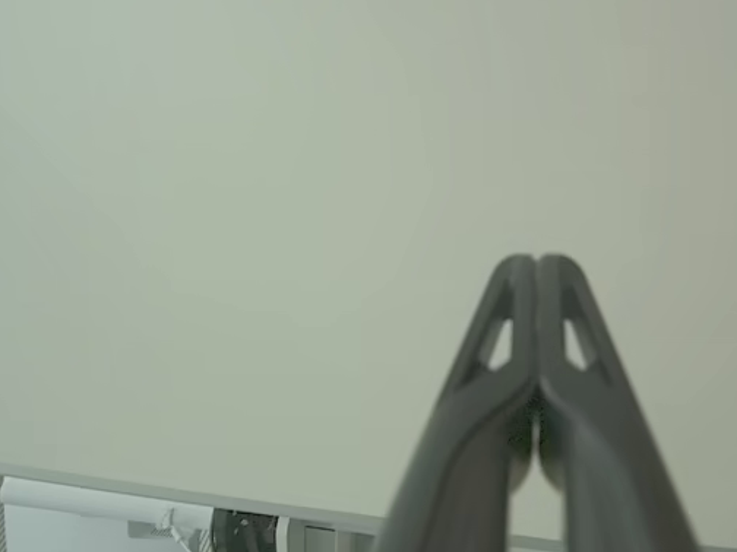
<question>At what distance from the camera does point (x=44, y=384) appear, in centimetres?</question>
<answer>Depth: 97.0 cm.</answer>
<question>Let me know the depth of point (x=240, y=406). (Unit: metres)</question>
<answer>Somewhere near 0.932 m.</answer>
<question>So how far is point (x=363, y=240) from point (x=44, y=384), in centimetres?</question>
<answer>approx 45.4 cm</answer>
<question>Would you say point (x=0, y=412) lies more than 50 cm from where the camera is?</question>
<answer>yep</answer>
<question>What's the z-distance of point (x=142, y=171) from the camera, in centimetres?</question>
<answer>About 78.5 cm.</answer>
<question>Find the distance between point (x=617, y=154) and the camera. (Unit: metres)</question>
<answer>The camera is 0.668 m from point (x=617, y=154).</answer>
